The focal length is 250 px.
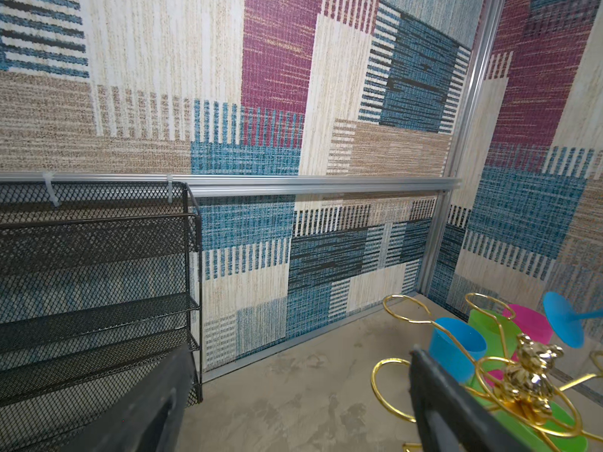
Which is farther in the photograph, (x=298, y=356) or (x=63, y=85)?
(x=298, y=356)

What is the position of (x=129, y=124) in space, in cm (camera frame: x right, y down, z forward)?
(-24.7, -13.7, 35.8)

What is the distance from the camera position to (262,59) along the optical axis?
41.9 cm

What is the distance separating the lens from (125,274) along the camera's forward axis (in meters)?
0.422

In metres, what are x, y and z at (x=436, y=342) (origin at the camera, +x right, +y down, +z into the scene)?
(0.245, 0.199, 0.469)

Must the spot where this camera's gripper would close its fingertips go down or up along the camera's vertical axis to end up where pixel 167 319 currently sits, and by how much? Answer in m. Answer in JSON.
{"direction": "down", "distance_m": 0.109}

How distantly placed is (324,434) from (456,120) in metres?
0.838

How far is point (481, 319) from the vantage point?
522mm

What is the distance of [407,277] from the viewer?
90.0 cm

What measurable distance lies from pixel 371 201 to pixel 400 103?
9.45 inches

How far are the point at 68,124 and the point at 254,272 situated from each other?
381 mm

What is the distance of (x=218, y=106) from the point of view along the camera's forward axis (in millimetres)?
410

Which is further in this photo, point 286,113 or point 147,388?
point 286,113

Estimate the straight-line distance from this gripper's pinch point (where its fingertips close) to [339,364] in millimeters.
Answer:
562

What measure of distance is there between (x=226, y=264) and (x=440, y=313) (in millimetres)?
685

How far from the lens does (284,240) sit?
22.86 inches

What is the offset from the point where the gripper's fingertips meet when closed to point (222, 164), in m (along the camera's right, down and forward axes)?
(-0.140, -0.151, 0.353)

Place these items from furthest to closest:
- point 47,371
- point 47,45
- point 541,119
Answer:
point 541,119, point 47,371, point 47,45

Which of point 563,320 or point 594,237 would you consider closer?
point 563,320

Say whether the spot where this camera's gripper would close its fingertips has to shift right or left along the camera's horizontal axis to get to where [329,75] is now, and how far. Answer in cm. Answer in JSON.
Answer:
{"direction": "right", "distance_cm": 5.7}

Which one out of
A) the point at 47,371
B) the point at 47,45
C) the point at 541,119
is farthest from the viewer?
the point at 541,119

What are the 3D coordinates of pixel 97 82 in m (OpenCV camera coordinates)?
(-0.268, -0.176, 0.325)

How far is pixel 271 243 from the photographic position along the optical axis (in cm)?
56.5

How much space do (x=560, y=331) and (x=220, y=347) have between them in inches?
23.44

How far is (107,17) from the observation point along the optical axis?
309 millimetres

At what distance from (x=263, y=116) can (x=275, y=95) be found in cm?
4.1

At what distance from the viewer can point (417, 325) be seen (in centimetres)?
74.1
